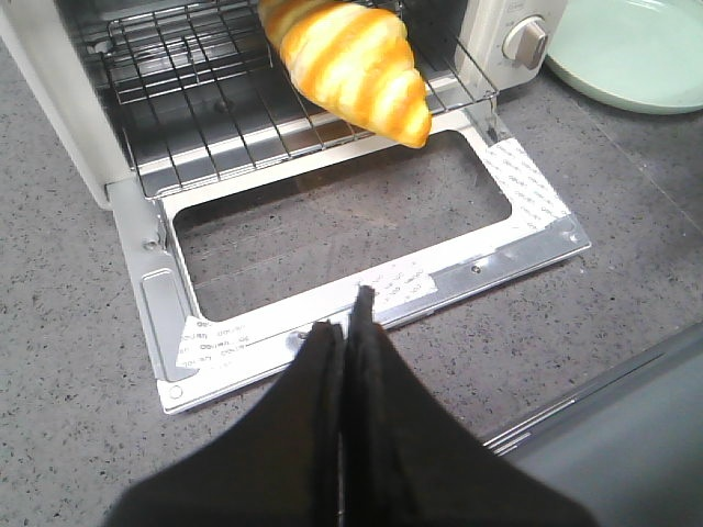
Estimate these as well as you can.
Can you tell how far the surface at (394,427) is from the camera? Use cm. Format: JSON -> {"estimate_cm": 7.5}
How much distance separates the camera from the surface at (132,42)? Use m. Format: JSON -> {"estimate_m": 0.428}
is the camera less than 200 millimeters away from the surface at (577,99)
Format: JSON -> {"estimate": false}
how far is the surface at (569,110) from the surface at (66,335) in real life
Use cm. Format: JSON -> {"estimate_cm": 43.4}
